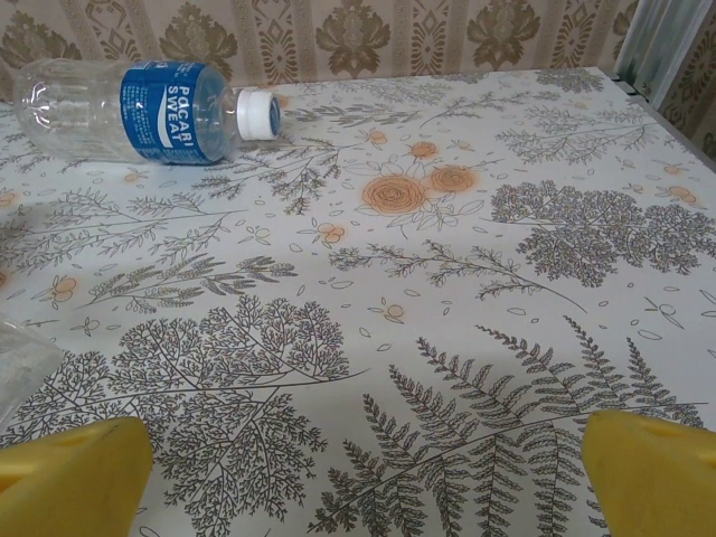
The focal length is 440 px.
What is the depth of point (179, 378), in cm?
19.1
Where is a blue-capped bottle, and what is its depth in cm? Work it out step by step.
Pixel: (170, 112)
Endpoints: (146, 161), (147, 62)
Size in pixels = sqrt((147 - 146)^2 + (161 - 62)^2) = 99 px
True size: about 6.0 cm
Depth = focal length * true size / size in pixels = 440 * 6.0 / 99 = 26.7 cm
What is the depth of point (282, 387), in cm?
18.7
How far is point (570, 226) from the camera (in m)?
0.252
